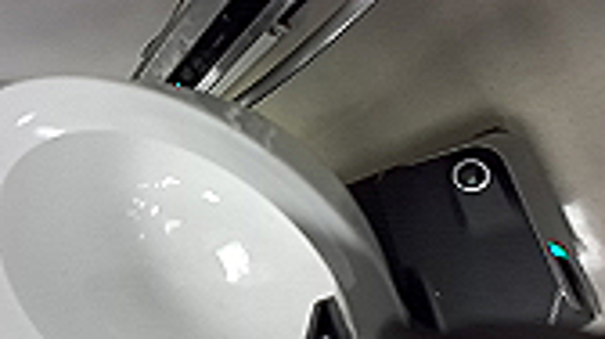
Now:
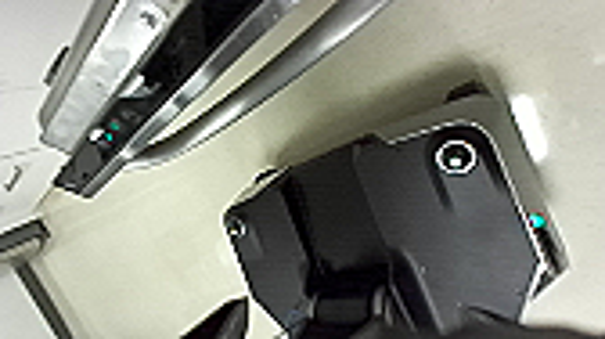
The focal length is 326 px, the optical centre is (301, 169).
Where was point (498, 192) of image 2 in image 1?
[513, 212]
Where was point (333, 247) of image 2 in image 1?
hidden
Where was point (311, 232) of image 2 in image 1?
hidden
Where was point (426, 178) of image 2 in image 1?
[443, 196]
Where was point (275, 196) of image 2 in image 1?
hidden
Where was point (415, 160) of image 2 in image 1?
[433, 179]
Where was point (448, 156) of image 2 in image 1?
[464, 174]
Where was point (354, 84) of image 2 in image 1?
[388, 131]
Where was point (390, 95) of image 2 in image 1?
[421, 142]
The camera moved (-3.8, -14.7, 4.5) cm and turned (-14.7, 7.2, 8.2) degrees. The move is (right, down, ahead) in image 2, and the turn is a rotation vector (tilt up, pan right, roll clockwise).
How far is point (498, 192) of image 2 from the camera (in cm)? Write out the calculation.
Match in image 1: (513, 212)
Lens distortion: small
Without the rotation = (513, 212) rotated by (14.7, -7.2, -8.2) degrees = (459, 102)
Shift in y = 102 − 192 = -90 px
Pixels from centre = 102 − 169 = -67 px
Depth = (focal length × move down − pixels from centre × move ahead) / shift = (326 × (-14.7) − (-67) × 4.5) / (-90) = (-4792.2 − (-301.5)) / (-90) = -4490.7 / (-90) = 49.9 cm
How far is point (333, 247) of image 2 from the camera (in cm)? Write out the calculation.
Match in image 1: hidden, so can't triangulate
Depth ≈ 71.1 cm
